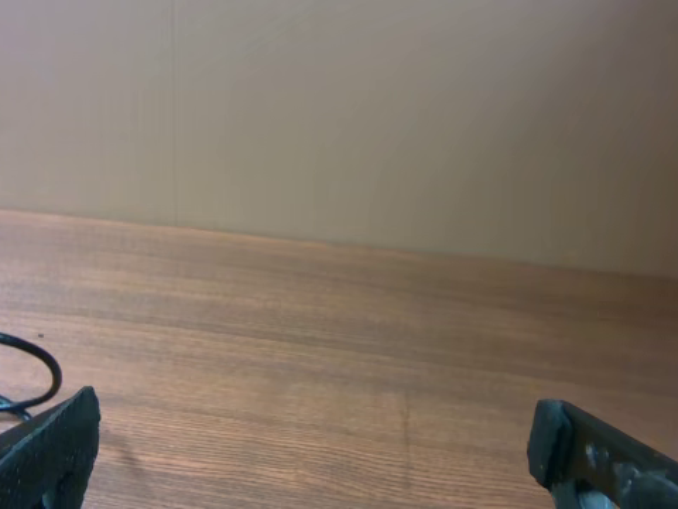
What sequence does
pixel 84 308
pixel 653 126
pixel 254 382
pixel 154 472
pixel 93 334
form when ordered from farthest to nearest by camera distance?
pixel 653 126 > pixel 84 308 > pixel 93 334 > pixel 254 382 > pixel 154 472

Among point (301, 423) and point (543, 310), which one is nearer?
point (301, 423)

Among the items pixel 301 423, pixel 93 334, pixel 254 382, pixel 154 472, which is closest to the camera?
pixel 154 472

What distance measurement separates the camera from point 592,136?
1.895 ft

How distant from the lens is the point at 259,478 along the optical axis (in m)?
0.291

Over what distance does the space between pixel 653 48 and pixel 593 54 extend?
0.065 meters

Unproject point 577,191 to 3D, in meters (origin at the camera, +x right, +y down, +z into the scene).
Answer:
(0.310, -0.082, 0.607)

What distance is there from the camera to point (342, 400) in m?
0.363

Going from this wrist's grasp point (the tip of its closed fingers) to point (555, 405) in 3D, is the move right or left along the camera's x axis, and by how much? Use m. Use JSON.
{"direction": "right", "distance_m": 0.047}

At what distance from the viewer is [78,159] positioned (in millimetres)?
601

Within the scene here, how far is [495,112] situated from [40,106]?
57.7 cm

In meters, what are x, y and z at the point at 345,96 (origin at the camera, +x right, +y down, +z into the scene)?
(0.007, -0.193, 0.562)

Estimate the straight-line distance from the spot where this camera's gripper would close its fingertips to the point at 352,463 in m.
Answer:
0.240

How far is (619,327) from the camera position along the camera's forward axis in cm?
51.4

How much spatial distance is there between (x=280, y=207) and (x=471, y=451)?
15.70 inches

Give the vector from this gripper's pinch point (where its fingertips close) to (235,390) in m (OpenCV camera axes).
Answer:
(-0.079, 0.073, 0.265)

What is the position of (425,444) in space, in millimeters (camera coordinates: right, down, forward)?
(62, 137, 333)

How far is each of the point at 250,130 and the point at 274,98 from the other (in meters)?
0.052

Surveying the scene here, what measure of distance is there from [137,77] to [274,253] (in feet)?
0.908

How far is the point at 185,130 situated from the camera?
0.582 meters

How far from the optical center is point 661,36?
52.7 cm

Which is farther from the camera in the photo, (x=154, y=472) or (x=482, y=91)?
(x=482, y=91)

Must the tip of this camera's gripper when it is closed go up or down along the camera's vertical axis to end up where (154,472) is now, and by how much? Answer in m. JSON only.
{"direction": "down", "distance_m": 0.104}

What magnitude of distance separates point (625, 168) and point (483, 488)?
475 mm

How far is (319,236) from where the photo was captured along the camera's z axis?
64.2 cm

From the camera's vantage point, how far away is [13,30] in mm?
534

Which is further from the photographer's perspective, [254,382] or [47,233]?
[47,233]
